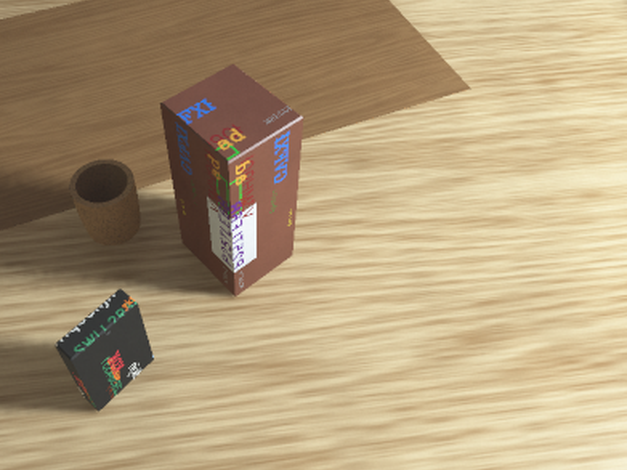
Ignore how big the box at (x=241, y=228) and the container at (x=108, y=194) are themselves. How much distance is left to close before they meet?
1.0 inches
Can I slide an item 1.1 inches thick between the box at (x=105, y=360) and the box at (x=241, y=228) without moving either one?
Yep
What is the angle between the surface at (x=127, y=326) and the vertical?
0 deg
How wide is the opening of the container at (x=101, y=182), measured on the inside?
1.1 inches
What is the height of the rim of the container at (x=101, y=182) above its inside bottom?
1.2 inches
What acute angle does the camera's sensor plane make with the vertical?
53 deg
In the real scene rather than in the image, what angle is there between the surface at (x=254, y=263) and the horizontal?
90 deg
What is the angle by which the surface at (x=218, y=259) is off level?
90 deg
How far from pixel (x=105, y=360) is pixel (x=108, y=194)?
4.8 inches
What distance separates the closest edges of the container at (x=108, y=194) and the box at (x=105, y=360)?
2.6 inches
